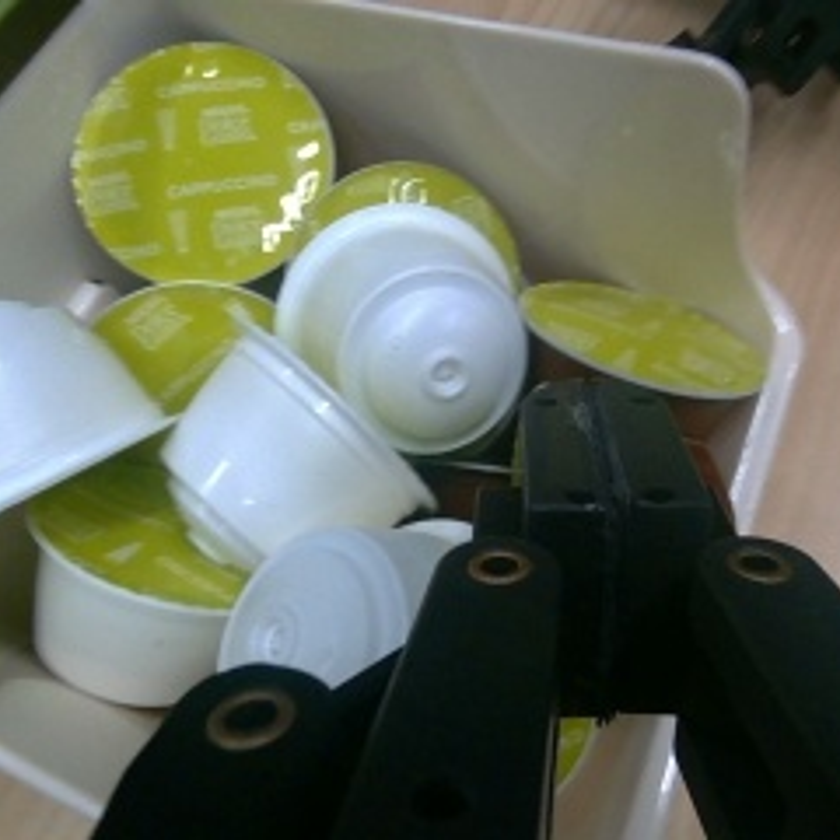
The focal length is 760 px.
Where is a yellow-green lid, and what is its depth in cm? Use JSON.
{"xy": [201, 155], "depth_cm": 15.6}
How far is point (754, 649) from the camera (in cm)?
6.3
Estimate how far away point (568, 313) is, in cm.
15.6
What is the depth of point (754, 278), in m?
0.164
